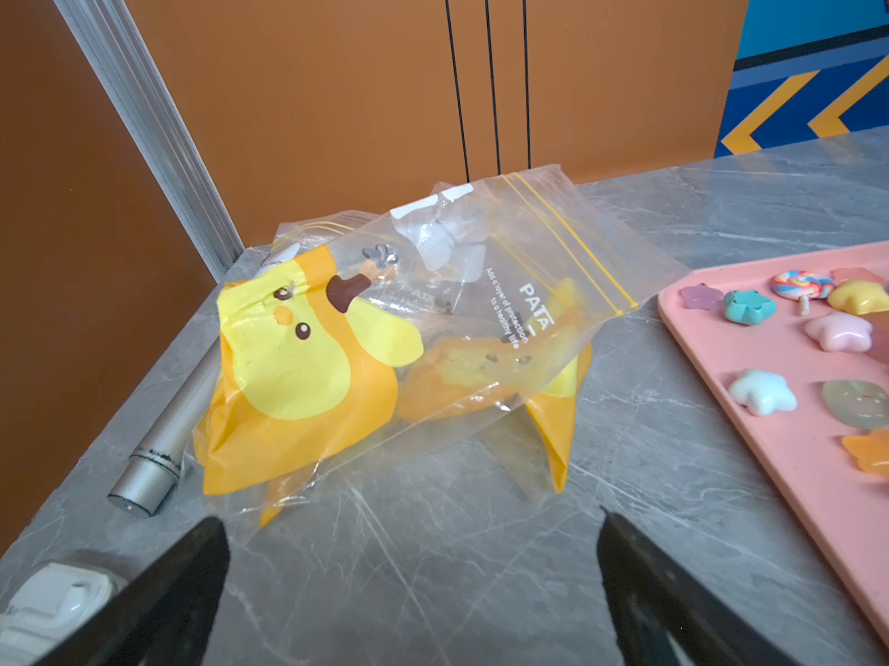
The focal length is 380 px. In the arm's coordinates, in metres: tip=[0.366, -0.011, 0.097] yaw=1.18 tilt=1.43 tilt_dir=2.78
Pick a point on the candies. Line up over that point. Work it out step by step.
Candies: at (837, 333)
Spot straight below the gripper: (456, 656)
Error right in the picture ~ 0.208 m
Error up in the picture ~ 0.106 m
Picture right, in the arm's axes = (cos(yaw), sin(yaw)) = (cos(1.18), sin(1.18)) = (0.381, 0.925)
Picture up, in the arm's axes = (-sin(yaw), cos(yaw)) = (-0.925, 0.381)
Move = error right * picture right + error up * picture up = 0.208 * (0.381, 0.925) + 0.106 * (-0.925, 0.381) = (-0.019, 0.233) m
Target = tip + move = (0.366, -0.011) + (-0.019, 0.233) = (0.347, 0.222) m
Length of the move = sqrt((-0.019)**2 + 0.233**2) = 0.234 m
Lined up to begin with (within 0.02 m)? 0.234 >= 0.02, so no
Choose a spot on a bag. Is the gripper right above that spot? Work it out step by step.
Bag: at (381, 350)
Spot straight below the gripper: (456, 656)
Error right in the picture ~ -0.020 m
Error up in the picture ~ 0.097 m
Picture right, in the arm's axes = (cos(yaw), sin(yaw)) = (cos(1.18), sin(1.18)) = (0.381, 0.925)
Picture up, in the arm's axes = (-sin(yaw), cos(yaw)) = (-0.925, 0.381)
Move = error right * picture right + error up * picture up = -0.020 * (0.381, 0.925) + 0.097 * (-0.925, 0.381) = (-0.097, 0.018) m
Target = tip + move = (0.366, -0.011) + (-0.097, 0.018) = (0.269, 0.007) m
Length of the move = sqrt((-0.097)**2 + 0.018**2) = 0.099 m
Lined up (within 0.02 m)? 0.099 >= 0.02, so no
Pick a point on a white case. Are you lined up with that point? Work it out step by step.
White case: at (44, 610)
Spot straight below the gripper: (456, 656)
Error right in the picture ~ -0.185 m
Error up in the picture ~ 0.022 m
Picture right, in the arm's axes = (cos(yaw), sin(yaw)) = (cos(1.18), sin(1.18)) = (0.381, 0.925)
Picture up, in the arm's axes = (-sin(yaw), cos(yaw)) = (-0.925, 0.381)
Move = error right * picture right + error up * picture up = -0.185 * (0.381, 0.925) + 0.022 * (-0.925, 0.381) = (-0.091, -0.163) m
Target = tip + move = (0.366, -0.011) + (-0.091, -0.163) = (0.275, -0.174) m
Length of the move = sqrt((-0.091)**2 + (-0.163)**2) = 0.187 m
Lined up (within 0.02 m)? 0.187 >= 0.02, so no
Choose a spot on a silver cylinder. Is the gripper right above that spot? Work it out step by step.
Silver cylinder: at (163, 449)
Spot straight below the gripper: (456, 656)
Error right in the picture ~ -0.157 m
Error up in the picture ~ 0.091 m
Picture right, in the arm's axes = (cos(yaw), sin(yaw)) = (cos(1.18), sin(1.18)) = (0.381, 0.925)
Picture up, in the arm's axes = (-sin(yaw), cos(yaw)) = (-0.925, 0.381)
Move = error right * picture right + error up * picture up = -0.157 * (0.381, 0.925) + 0.091 * (-0.925, 0.381) = (-0.144, -0.111) m
Target = tip + move = (0.366, -0.011) + (-0.144, -0.111) = (0.222, -0.122) m
Length of the move = sqrt((-0.144)**2 + (-0.111)**2) = 0.182 m
Lined up (within 0.02 m)? 0.182 >= 0.02, so no
